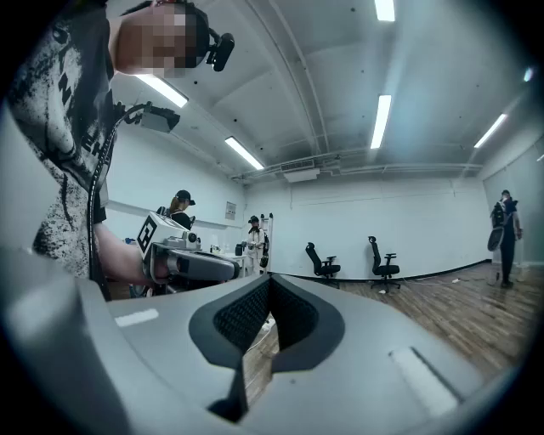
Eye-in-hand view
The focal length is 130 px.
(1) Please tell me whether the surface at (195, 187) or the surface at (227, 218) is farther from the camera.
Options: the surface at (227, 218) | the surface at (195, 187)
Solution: the surface at (227, 218)
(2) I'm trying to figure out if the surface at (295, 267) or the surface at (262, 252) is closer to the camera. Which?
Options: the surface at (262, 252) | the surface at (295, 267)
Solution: the surface at (262, 252)
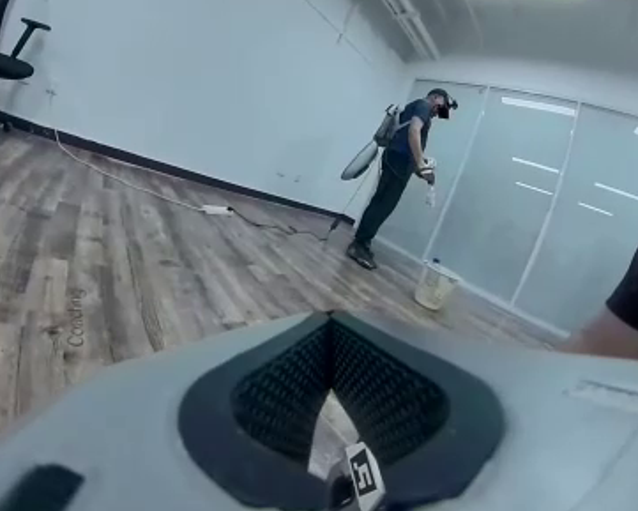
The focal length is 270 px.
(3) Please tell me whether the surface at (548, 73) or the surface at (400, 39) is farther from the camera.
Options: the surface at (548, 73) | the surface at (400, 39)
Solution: the surface at (400, 39)
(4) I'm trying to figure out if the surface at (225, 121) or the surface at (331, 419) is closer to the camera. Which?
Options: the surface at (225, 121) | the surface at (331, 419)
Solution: the surface at (331, 419)
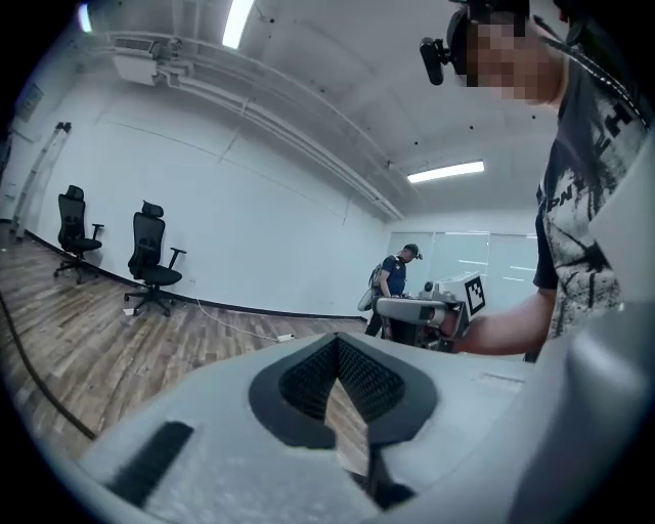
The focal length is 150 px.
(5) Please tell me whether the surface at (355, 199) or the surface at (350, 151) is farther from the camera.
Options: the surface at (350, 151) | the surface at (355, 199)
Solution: the surface at (355, 199)
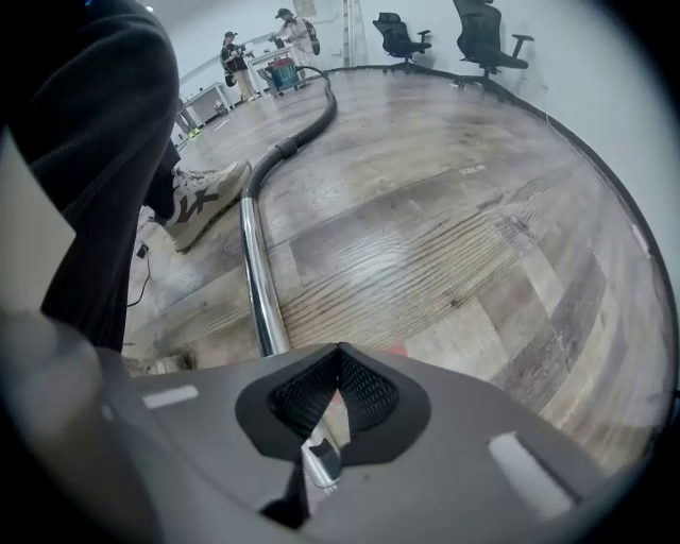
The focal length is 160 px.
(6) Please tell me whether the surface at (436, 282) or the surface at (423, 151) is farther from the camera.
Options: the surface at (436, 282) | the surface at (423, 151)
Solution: the surface at (423, 151)
